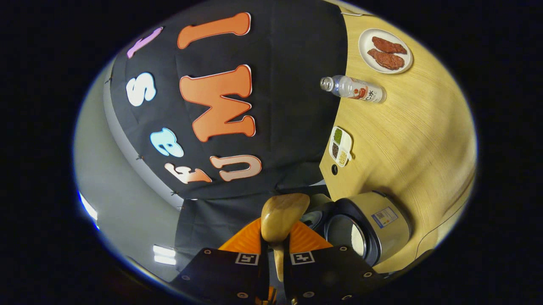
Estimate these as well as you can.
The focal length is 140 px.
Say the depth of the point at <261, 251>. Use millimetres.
Estimated at 74 millimetres.
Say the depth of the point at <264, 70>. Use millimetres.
Estimated at 406 millimetres.
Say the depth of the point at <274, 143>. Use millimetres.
Estimated at 686 millimetres.
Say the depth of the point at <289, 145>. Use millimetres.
Estimated at 698 millimetres.
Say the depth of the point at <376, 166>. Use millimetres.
Estimated at 348 millimetres.
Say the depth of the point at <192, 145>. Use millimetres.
Estimated at 648 millimetres.
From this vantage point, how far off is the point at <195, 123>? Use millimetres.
Its depth is about 548 millimetres.
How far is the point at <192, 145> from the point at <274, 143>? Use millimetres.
roughly 444 millimetres
